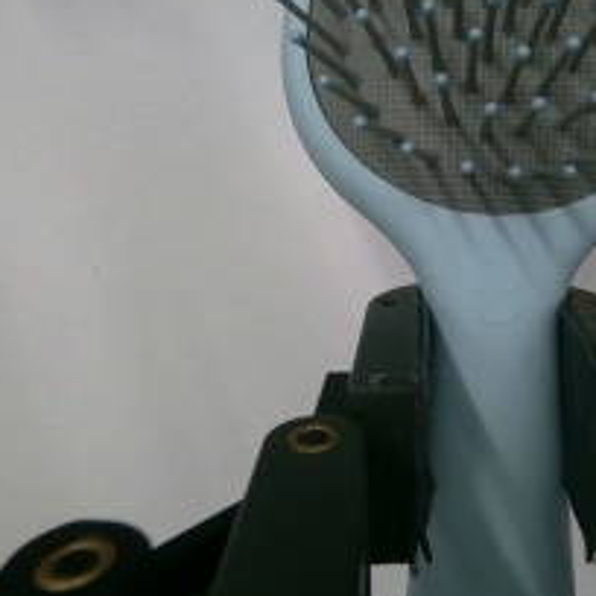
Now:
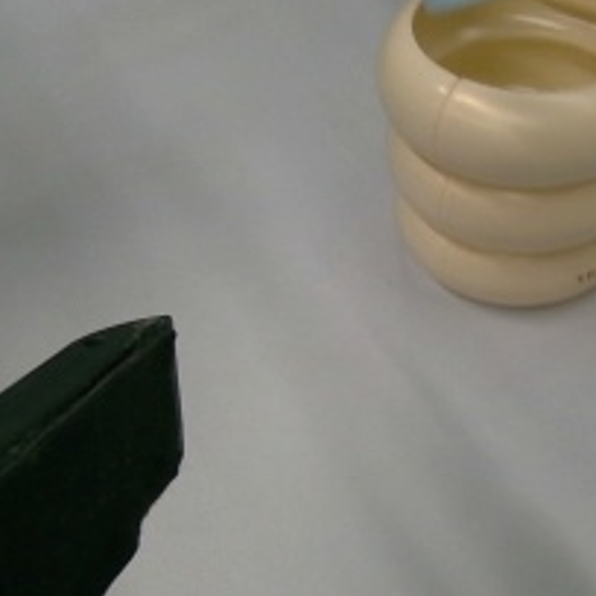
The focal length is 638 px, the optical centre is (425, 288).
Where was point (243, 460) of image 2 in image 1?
[221, 297]
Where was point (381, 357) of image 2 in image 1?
[352, 231]
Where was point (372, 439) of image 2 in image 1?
[334, 302]
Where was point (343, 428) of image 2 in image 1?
[310, 287]
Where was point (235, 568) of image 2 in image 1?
[207, 384]
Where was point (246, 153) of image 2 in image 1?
out of view
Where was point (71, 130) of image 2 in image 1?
out of view
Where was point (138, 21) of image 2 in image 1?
out of view
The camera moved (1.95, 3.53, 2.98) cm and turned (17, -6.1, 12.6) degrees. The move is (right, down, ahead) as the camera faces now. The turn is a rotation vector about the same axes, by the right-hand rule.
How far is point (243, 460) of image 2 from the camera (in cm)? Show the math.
Same point in image 1: (221, 297)
Lens distortion: small
With the camera's turn undone = (221, 297) rotated by (-17, 6.1, -12.6) degrees = (312, 528)
Disparity in x = 312 - 243 = 69 px
Pixels from centre = 312 - 425 = -113 px
Depth = (focal length * move right - pixels from centre * move ahead) / disparity = (638 * 1.95 - (-113) * 2.98) / 69 = (1244.1 - (-336.74)) / 69 = 1580.84 / 69 = 22.9 cm
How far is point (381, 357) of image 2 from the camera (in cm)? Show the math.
Same point in image 1: (352, 231)
Lens distortion: small
With the camera's turn undone = (352, 231) rotated by (-17, 6.1, -12.6) degrees = (430, 431)
Disparity in y = 431 - 357 = 74 px
Pixels from centre = 431 - 288 = 143 px
Depth = (focal length * move down - pixels from centre * move ahead) / disparity = (638 * 3.53 - 143 * 2.98) / 74 = (2252.14 - 426.14) / 74 = 1826 / 74 = 24.7 cm
